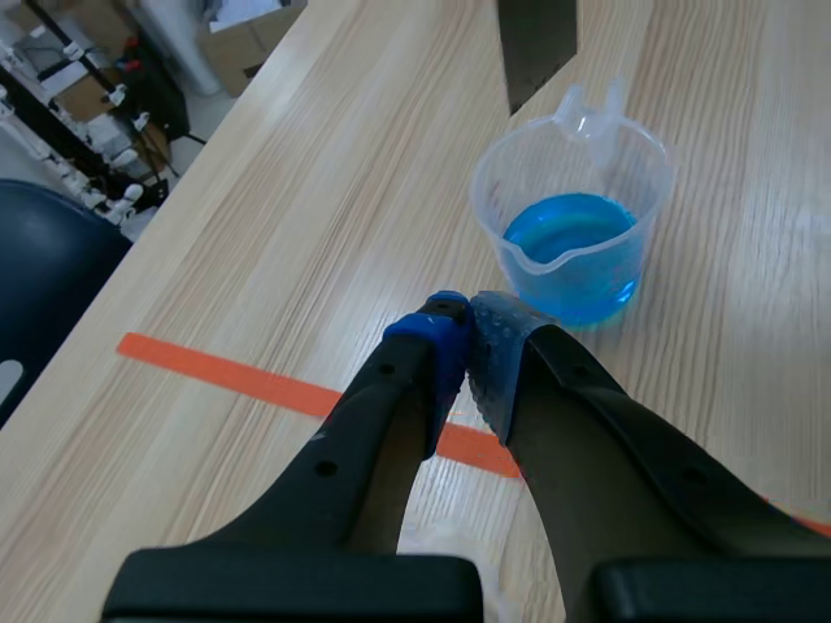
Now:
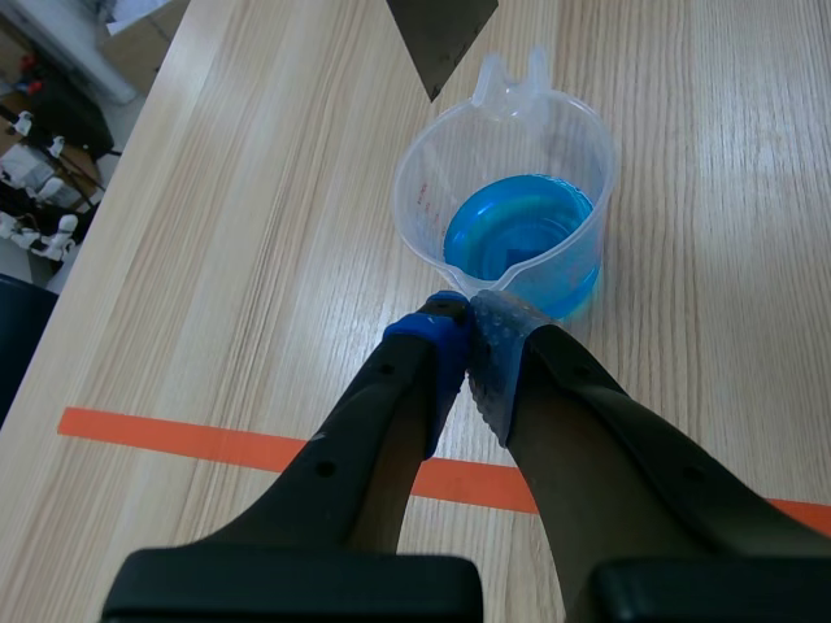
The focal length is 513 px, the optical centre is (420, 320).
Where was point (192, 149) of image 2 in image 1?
[284, 132]
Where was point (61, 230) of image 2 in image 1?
[126, 197]
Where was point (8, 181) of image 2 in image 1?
[89, 144]
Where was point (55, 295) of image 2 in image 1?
[130, 241]
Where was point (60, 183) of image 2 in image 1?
[134, 155]
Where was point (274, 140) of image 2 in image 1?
[360, 135]
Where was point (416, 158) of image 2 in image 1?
[495, 157]
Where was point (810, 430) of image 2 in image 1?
[807, 454]
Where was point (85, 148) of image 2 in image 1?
[164, 127]
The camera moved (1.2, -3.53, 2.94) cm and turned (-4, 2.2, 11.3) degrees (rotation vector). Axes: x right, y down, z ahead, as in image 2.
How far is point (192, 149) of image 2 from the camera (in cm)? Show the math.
Same point in image 1: (284, 132)
Lens distortion: small
With the camera's turn undone = (284, 132) rotated by (4, -2.2, -11.3) degrees = (219, 122)
Shift in x = 219 − 192 = 27 px
Pixels from centre = 219 − 420 = -201 px
Depth = (focal length × move right − pixels from centre × move ahead) ÷ shift = (513 × 1.2 − (-201) × 2.94) ÷ 27 = (615.6 − (-590.94)) ÷ 27 = 1206.54 ÷ 27 = 44.7 cm
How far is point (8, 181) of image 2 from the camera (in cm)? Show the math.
Same point in image 1: (89, 144)
Lens distortion: small
With the camera's turn undone = (89, 144) rotated by (4, -2.2, -11.3) degrees = (19, 172)
Shift in x = 19 − 8 = 11 px
Pixels from centre = 19 − 420 = -401 px
Depth = (focal length × move right − pixels from centre × move ahead) ÷ shift = (513 × 1.2 − (-401) × 2.94) ÷ 11 = (615.6 − (-1178.94)) ÷ 11 = 1794.54 ÷ 11 = 163.1 cm
